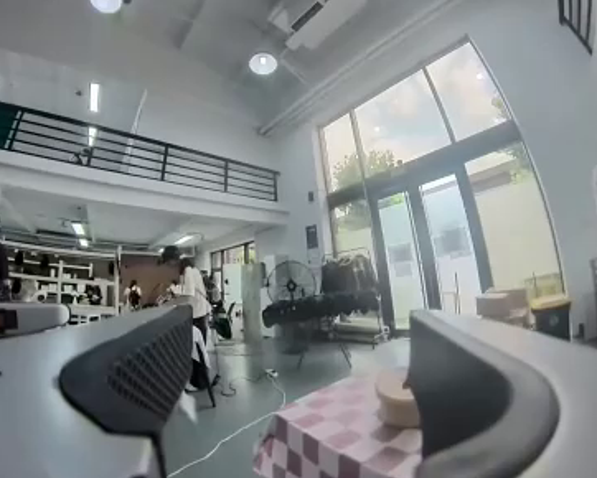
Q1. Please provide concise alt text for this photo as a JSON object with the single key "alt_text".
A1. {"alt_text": "A high-ceilinged room with tall windows, an upper level with a black railing, a large fan and a person standing on the left."}

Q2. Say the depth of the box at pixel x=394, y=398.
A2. 0.60 meters

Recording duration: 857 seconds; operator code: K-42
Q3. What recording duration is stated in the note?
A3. The stated recording duration is 857 seconds.

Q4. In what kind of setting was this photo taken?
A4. A spacious indoor workspace with a high ceiling

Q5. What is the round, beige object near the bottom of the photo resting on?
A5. A pink and white checkered cloth

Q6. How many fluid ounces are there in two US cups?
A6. 16 US fluid ounces

